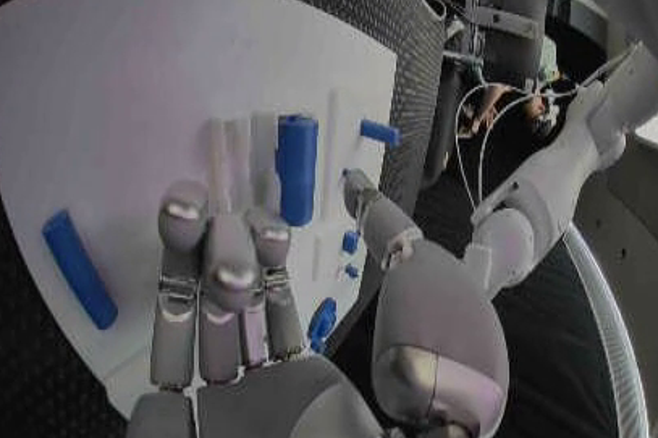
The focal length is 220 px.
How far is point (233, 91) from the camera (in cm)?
11.4
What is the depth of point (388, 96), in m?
0.272
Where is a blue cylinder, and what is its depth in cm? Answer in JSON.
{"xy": [298, 165], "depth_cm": 13.5}
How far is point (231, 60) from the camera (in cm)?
10.6
